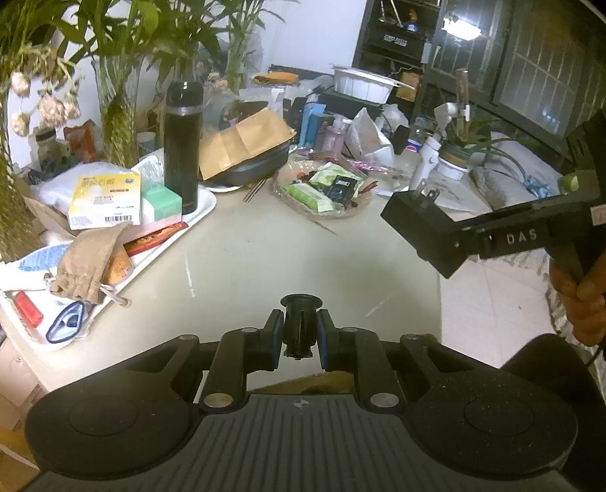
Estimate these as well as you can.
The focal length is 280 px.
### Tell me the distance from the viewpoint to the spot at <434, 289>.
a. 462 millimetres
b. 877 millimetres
a

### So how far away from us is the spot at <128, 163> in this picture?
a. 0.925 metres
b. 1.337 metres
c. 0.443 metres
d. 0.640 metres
c

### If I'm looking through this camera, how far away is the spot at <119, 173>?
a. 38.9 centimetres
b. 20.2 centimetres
a

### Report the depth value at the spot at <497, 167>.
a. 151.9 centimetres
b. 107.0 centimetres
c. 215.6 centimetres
a

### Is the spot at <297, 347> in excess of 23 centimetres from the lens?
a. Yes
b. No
b

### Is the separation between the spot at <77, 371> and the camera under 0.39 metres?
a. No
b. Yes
b

